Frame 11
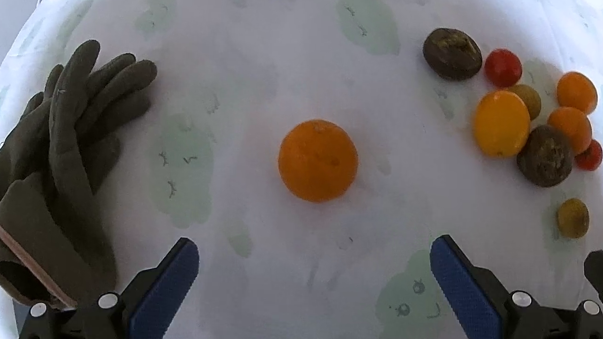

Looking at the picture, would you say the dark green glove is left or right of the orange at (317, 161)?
left
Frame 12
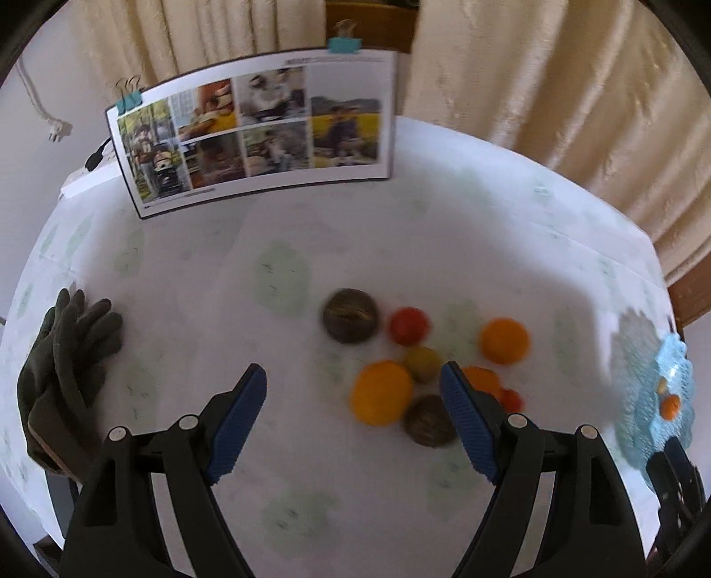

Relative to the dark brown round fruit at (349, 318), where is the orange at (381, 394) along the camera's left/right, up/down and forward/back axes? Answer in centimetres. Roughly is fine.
right 2 centimeters, down 4 centimeters and back 3 centimeters
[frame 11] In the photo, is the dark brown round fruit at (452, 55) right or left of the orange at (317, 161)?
right
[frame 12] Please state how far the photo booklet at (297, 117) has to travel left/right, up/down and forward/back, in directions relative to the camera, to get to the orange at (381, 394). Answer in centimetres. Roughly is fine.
right 7 centimeters, down 22 centimeters and back 5 centimeters
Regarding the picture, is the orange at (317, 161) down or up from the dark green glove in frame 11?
up
